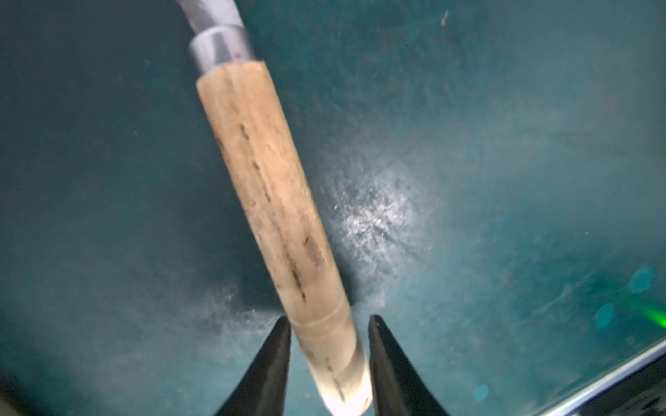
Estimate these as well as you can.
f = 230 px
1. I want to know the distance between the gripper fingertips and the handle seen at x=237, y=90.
0.089 meters
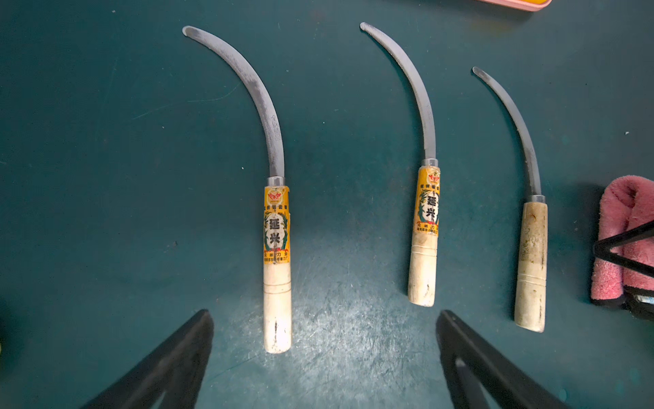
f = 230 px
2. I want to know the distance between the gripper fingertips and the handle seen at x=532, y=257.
0.266 meters
